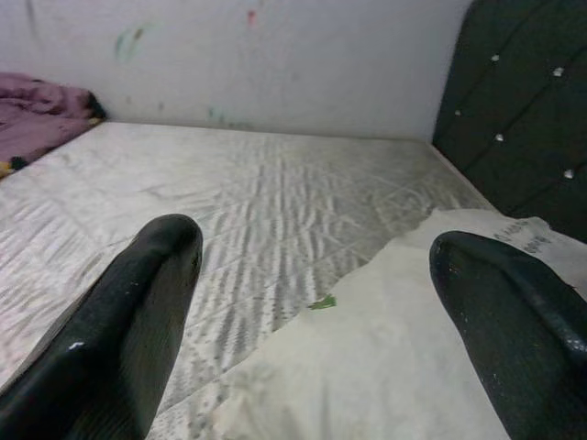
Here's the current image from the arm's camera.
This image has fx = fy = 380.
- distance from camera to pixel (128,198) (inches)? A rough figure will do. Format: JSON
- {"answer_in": 35}
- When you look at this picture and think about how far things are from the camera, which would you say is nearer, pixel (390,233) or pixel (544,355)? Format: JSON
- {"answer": "pixel (544,355)"}
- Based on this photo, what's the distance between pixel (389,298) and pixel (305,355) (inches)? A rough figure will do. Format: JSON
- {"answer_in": 5}
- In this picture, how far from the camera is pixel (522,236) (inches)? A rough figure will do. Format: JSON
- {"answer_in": 22}
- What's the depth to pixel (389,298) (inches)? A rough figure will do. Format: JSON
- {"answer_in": 17}
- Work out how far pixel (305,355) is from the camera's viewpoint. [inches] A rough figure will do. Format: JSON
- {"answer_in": 16}
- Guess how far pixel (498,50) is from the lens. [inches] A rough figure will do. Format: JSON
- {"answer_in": 40}
